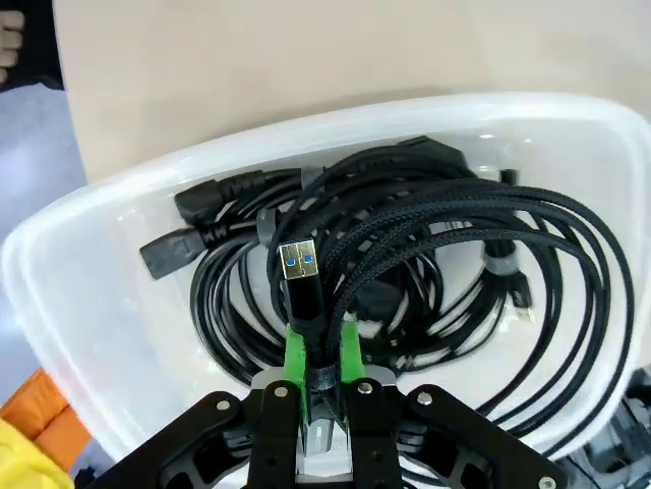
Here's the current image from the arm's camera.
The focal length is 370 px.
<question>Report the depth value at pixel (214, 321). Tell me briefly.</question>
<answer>The camera is 23.3 cm from pixel (214, 321).</answer>
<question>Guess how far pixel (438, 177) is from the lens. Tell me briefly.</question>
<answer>Somewhere near 18.6 cm.</answer>
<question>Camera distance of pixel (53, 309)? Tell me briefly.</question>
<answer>17.2 cm or so.</answer>
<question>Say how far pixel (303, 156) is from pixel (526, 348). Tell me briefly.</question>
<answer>They're about 22.1 cm apart.</answer>
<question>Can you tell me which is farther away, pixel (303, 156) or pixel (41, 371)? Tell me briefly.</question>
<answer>Pixel (41, 371), by depth.</answer>
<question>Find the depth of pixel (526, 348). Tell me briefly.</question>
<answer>The camera is 25.5 cm from pixel (526, 348).</answer>
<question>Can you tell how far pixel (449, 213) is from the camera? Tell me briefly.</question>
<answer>Somewhere near 13.2 cm.</answer>
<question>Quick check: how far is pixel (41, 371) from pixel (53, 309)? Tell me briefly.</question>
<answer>Estimated: 117.3 cm.</answer>
